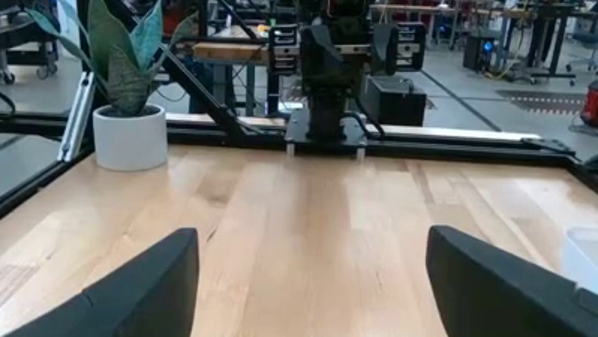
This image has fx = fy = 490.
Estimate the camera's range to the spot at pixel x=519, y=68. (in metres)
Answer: 4.66 m
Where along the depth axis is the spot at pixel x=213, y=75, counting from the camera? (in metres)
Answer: 2.30 m
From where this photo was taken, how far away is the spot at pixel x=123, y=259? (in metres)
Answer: 0.45 m
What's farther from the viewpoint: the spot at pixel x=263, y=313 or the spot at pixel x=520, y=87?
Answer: the spot at pixel x=520, y=87
